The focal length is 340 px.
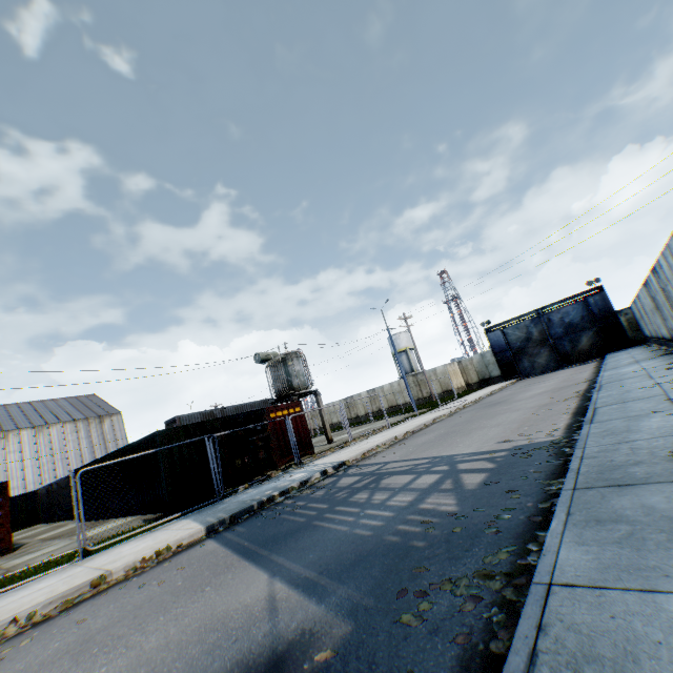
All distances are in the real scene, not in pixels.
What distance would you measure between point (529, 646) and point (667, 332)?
20.1m

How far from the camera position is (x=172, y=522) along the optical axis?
32.9 ft

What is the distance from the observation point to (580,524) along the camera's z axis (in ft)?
10.2

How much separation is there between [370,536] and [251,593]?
172 centimetres

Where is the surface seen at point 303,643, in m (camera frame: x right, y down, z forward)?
(-0.29, 2.68, 2.95)

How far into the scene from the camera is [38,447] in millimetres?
42938

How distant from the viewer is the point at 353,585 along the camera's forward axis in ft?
12.0

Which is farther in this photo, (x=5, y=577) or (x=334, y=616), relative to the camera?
(x=5, y=577)

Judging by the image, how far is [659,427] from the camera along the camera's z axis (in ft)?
17.2

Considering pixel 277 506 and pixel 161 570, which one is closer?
pixel 161 570

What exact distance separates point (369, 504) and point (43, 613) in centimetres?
587

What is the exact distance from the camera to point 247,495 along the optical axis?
423 inches

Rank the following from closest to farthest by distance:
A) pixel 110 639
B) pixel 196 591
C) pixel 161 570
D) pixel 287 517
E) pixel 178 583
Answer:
pixel 110 639 < pixel 196 591 < pixel 178 583 < pixel 161 570 < pixel 287 517

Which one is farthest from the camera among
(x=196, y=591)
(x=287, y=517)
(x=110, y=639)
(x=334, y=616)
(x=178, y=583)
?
(x=287, y=517)

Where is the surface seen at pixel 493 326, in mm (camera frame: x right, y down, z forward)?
(17403, -1106, 37250)

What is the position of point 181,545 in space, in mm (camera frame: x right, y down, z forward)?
(-3468, 4667, 7523)

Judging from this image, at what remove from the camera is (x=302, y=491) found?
32.3 ft

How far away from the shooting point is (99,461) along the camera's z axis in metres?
17.5

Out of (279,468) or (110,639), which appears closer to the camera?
(110,639)

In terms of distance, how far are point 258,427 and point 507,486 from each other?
43.0ft

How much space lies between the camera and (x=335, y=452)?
51.5ft

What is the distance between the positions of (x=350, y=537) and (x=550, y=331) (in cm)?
3575

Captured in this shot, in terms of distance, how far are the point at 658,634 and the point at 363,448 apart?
1275 cm
